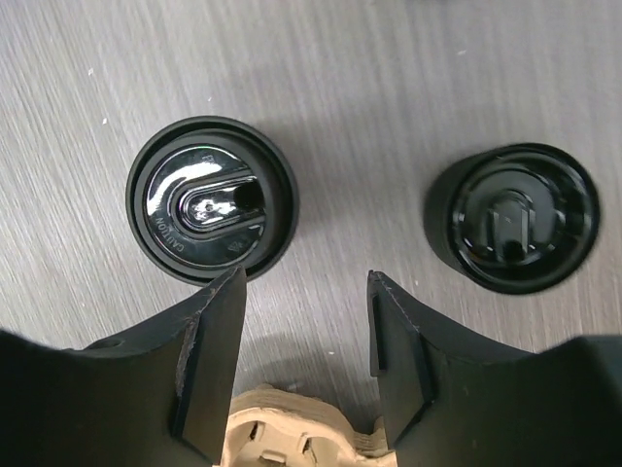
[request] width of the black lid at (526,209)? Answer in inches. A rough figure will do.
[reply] 3 inches.
